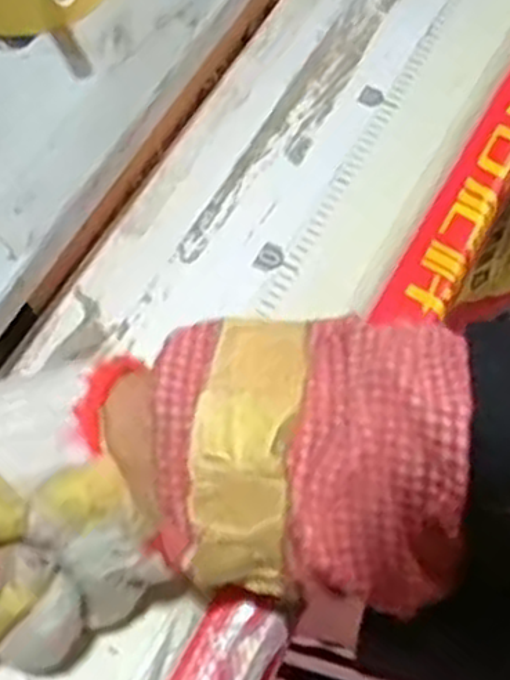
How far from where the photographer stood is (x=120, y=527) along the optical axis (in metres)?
0.290

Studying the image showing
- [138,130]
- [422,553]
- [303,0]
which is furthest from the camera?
[303,0]

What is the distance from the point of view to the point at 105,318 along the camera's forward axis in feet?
1.318

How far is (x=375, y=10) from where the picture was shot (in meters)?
0.476

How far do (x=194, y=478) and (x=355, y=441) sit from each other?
4.7cm

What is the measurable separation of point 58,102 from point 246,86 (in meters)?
0.108

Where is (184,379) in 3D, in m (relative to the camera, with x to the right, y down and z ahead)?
(-0.021, 0.011, 0.289)

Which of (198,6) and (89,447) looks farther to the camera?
(198,6)

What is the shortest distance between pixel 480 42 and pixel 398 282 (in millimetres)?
148

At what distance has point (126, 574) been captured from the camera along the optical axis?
0.299 metres

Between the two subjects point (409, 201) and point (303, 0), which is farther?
point (303, 0)

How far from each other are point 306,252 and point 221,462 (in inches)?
6.08

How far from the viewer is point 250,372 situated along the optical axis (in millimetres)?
289

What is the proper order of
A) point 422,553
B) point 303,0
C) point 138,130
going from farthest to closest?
point 303,0 → point 138,130 → point 422,553

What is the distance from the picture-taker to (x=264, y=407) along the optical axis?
0.924ft

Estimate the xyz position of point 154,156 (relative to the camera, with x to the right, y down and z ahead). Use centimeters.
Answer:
(-4.6, -8.3, 43.2)

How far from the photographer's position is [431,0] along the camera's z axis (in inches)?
18.84

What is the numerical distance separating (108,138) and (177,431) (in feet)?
0.484

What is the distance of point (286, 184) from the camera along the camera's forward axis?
43.1cm

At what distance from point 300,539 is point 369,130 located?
0.230 metres

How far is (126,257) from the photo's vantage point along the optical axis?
1.355 ft

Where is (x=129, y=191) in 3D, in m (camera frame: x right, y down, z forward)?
(-0.056, -0.067, 0.429)

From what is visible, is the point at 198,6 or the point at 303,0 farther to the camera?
the point at 303,0
